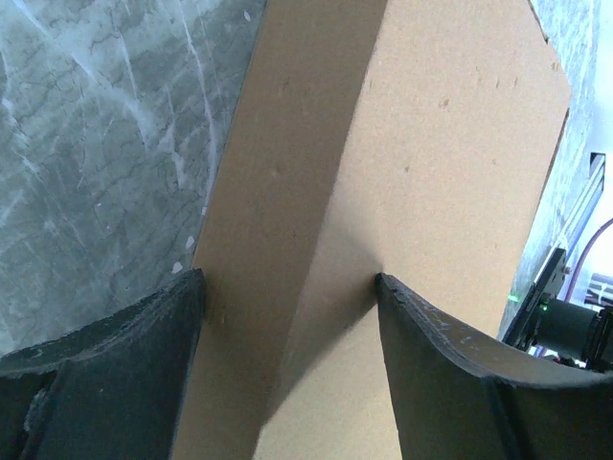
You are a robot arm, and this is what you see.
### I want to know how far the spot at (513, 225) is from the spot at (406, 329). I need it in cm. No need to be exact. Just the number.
16

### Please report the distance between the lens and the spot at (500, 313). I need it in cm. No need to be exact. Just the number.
25

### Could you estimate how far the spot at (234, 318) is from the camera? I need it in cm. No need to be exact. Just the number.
13

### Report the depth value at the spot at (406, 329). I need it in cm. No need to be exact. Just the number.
11

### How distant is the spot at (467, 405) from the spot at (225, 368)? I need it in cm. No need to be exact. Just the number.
8

